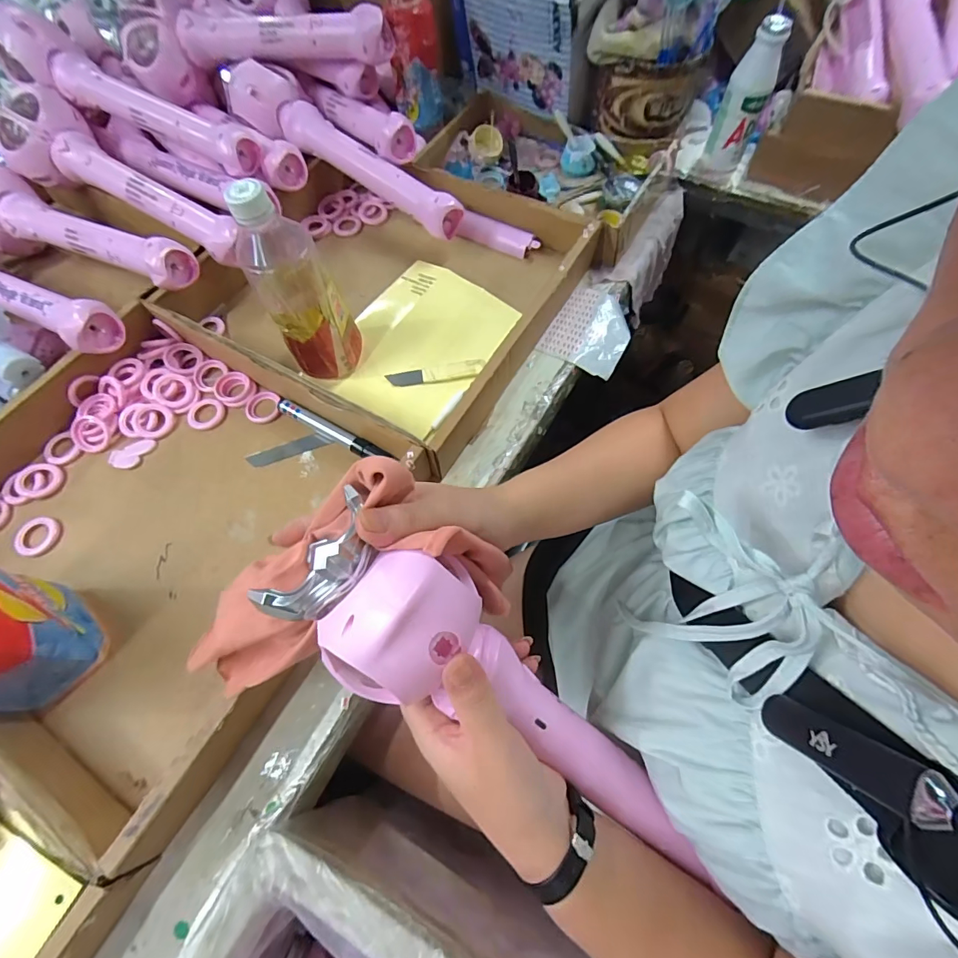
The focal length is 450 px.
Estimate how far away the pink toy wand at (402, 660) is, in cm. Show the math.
Opposite edges: (320, 539), (709, 885)
Physical size across the line of sight: about 30.4 cm
Size in pixels = sqrt((709 - 320)^2 + (885 - 539)^2) = 521 px
Depth = focal length * physical size / size in pixels = 450 * 30.4 / 521 = 26.3 cm
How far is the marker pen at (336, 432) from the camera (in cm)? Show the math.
Opposite edges: (279, 400), (394, 458)
Physical size across the line of sight: about 12.8 cm
Size in pixels = sqrt((394 - 279)^2 + (458 - 400)^2) = 129 px
Depth = focal length * physical size / size in pixels = 450 * 12.8 / 129 = 44.7 cm
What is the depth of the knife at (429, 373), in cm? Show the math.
Opposite edges: (386, 379), (486, 362)
Physical size across the line of sight: about 10.9 cm
Size in pixels = sqrt((486 - 386)^2 + (379 - 362)^2) = 101 px
Depth = focal length * physical size / size in pixels = 450 * 10.9 / 101 = 48.6 cm
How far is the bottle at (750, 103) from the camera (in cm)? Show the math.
Opposite edges: (785, 15), (707, 173)
Physical size across the line of sight: about 21.8 cm
Size in pixels = sqrt((785 - 707)^2 + (173 - 15)^2) = 176 px
Depth = focal length * physical size / size in pixels = 450 * 21.8 / 176 = 55.7 cm
